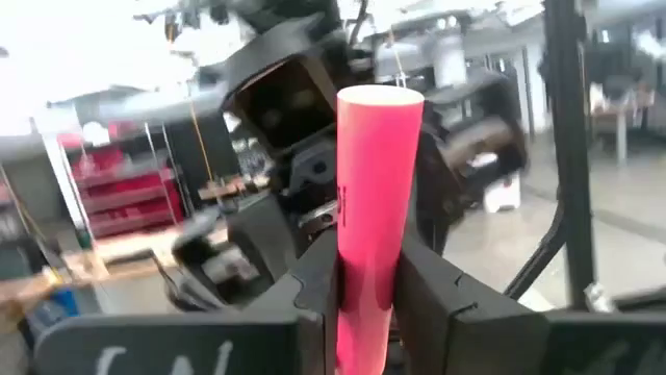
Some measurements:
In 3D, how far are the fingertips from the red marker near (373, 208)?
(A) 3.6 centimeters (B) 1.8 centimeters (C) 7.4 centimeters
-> A
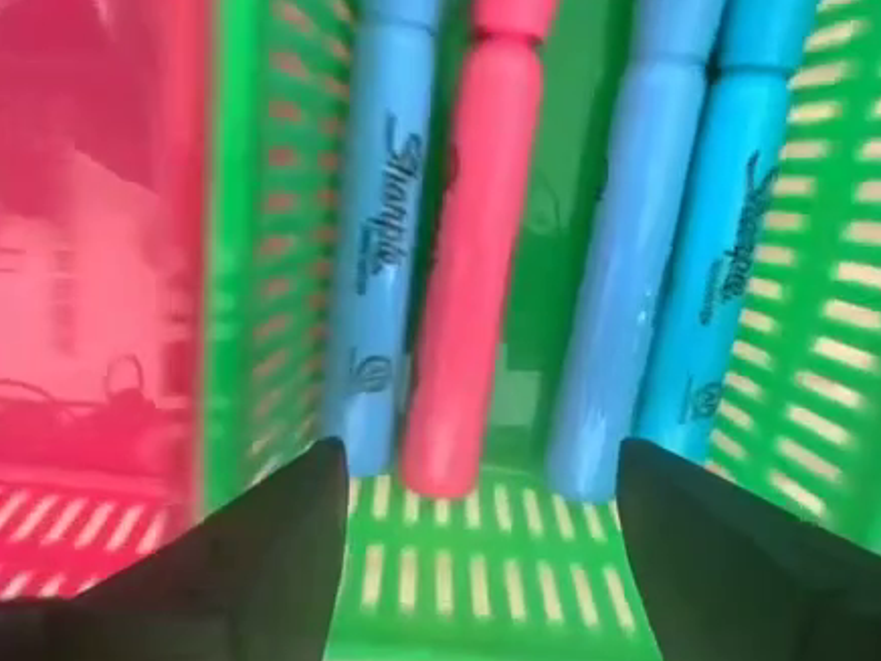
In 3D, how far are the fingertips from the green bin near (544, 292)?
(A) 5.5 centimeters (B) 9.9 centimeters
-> A
